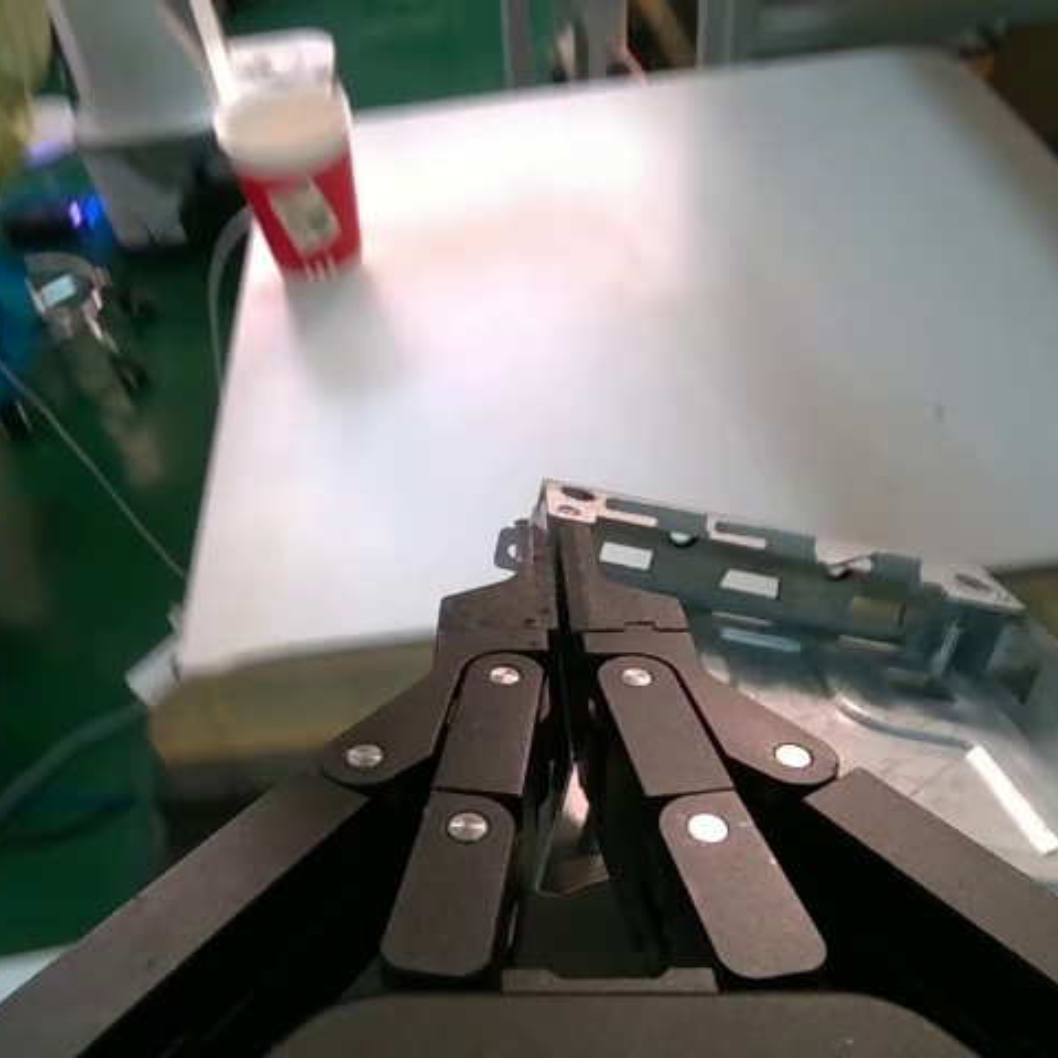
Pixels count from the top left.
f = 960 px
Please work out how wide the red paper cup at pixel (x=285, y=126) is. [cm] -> The width of the red paper cup at pixel (x=285, y=126) is 6.5 cm.
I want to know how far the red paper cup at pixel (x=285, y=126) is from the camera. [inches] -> Along the camera's viewing axis, the red paper cup at pixel (x=285, y=126) is 22.3 in out.
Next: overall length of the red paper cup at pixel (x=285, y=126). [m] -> Measured along its longest side, the red paper cup at pixel (x=285, y=126) is about 0.114 m.
